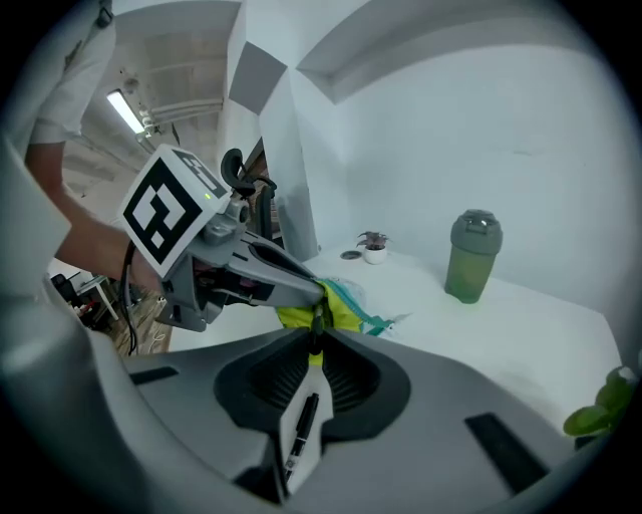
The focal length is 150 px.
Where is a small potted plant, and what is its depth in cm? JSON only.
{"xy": [375, 254], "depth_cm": 36.6}
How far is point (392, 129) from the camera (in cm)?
36.6
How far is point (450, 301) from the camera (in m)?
0.217
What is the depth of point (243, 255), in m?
0.119
